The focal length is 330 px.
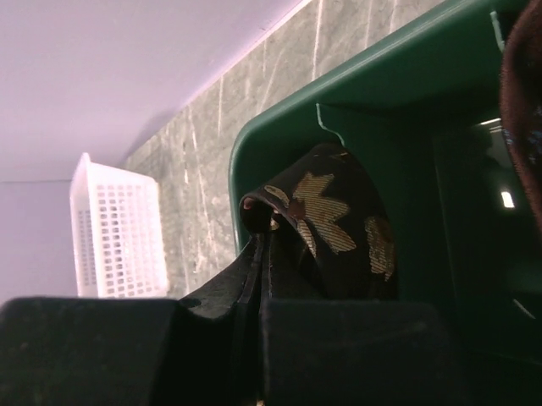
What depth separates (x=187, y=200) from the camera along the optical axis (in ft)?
1.45

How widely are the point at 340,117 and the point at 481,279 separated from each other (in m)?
0.10

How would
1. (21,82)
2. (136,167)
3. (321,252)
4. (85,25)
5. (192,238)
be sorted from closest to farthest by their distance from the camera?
(321,252) < (85,25) < (21,82) < (192,238) < (136,167)

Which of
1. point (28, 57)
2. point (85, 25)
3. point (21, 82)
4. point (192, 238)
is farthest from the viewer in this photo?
point (192, 238)

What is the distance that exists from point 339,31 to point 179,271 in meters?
0.39

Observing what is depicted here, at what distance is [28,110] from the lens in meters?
0.39

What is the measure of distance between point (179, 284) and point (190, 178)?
16.8 cm

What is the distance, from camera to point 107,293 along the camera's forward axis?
0.45 metres

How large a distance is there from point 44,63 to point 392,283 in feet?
1.12

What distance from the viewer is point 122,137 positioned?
0.56 metres

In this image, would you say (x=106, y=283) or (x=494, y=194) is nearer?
(x=494, y=194)

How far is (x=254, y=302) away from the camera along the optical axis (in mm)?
78

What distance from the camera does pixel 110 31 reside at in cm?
25.7

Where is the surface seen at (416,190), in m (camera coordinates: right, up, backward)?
(0.060, 0.005, -0.145)

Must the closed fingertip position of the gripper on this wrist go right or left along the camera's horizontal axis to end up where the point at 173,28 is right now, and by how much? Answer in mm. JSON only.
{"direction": "left", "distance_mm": 77}

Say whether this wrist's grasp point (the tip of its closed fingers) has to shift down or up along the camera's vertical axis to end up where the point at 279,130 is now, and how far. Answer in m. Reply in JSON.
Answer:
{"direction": "up", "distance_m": 0.049}

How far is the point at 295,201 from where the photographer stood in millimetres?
106

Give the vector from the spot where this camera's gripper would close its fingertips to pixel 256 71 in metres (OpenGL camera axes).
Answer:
(-0.014, 0.133, -0.144)

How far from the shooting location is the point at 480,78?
10.7 centimetres

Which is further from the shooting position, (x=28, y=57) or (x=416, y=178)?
(x=28, y=57)

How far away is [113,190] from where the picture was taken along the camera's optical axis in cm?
47.6

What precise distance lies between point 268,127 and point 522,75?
9.1 centimetres

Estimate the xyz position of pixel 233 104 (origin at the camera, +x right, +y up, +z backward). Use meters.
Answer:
(-0.044, 0.096, -0.330)

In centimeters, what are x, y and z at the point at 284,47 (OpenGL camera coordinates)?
(0.5, 12.0, -25.9)

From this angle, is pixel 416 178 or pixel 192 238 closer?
pixel 416 178

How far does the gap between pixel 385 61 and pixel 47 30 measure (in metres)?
0.27

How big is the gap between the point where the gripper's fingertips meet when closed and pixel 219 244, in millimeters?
233
